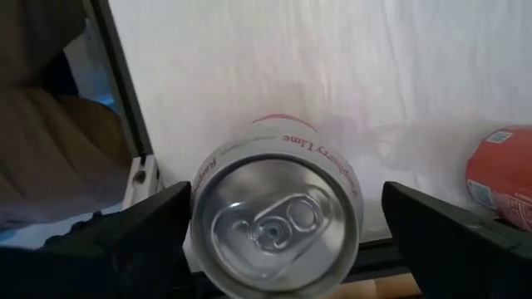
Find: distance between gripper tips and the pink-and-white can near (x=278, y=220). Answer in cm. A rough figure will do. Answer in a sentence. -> From the fingertips, the distance to the pink-and-white can near (x=278, y=220) comes to 2cm.
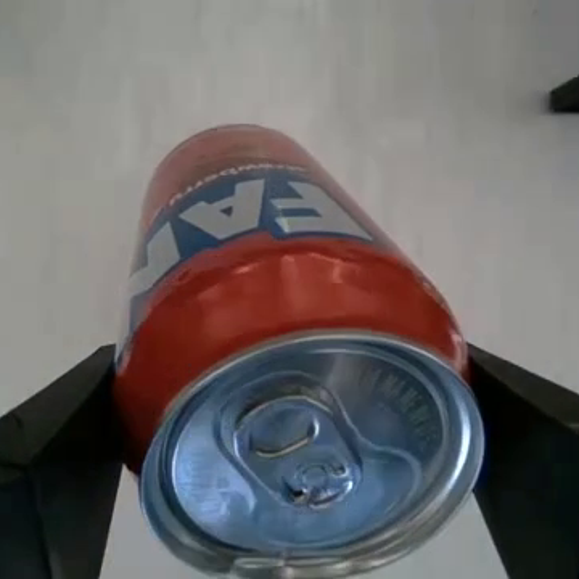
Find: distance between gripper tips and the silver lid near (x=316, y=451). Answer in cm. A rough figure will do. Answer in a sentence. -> From the fingertips, the distance to the silver lid near (x=316, y=451) comes to 3cm.
